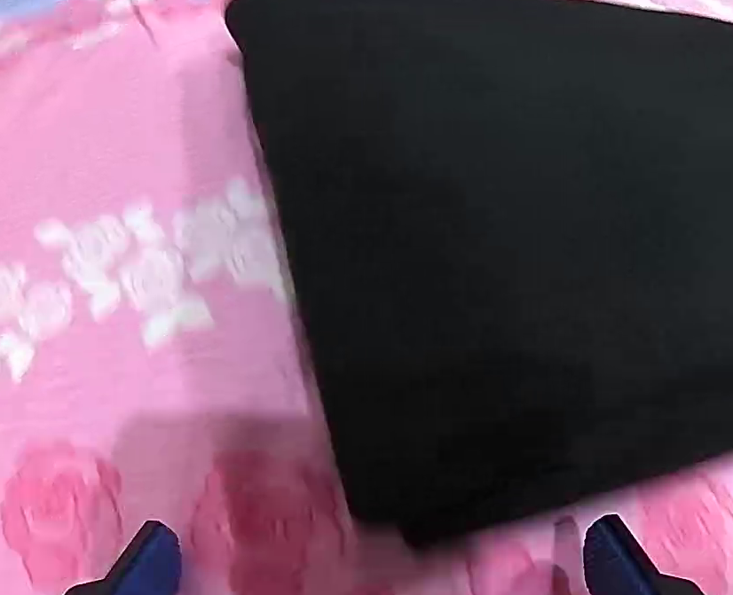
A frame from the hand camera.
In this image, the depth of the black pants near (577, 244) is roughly 13.1cm.
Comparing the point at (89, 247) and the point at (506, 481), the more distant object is the point at (89, 247).
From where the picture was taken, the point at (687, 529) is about 9.9cm away.
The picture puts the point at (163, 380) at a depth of 12.0cm.
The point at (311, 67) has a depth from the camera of 16.7cm.
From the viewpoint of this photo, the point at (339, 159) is 14.6cm away.
